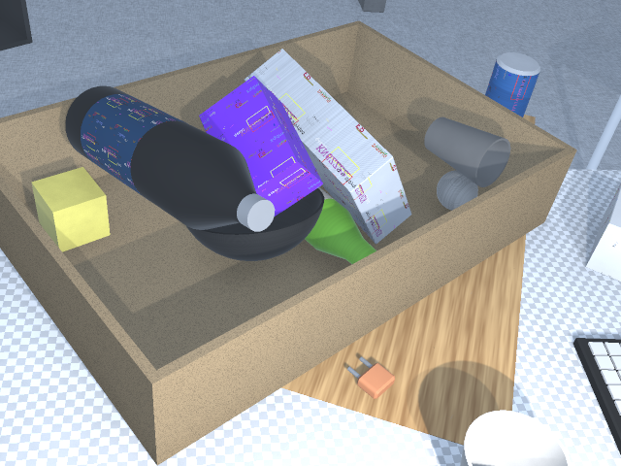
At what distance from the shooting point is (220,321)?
733mm

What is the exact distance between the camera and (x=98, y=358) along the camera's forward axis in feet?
2.049

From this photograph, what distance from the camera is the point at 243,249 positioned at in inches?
27.81

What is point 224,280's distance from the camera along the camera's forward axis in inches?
30.66

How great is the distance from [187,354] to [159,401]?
0.140 ft

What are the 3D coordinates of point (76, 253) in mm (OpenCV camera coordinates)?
(-266, 24, 783)

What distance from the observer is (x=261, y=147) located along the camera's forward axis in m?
0.700

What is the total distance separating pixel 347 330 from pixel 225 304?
0.140 m

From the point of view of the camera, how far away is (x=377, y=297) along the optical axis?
711mm

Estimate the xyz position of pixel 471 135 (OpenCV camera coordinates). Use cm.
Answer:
(20.2, -12.2, 86.0)

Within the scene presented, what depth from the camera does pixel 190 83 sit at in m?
0.899

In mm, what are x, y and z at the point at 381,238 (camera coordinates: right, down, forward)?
(89, 7, 851)

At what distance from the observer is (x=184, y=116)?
925 mm

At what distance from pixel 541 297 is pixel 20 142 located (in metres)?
0.635

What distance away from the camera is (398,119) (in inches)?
41.79

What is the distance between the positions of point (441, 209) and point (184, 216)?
40.8cm

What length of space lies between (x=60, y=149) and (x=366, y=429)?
1.591 feet

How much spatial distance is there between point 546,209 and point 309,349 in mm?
417
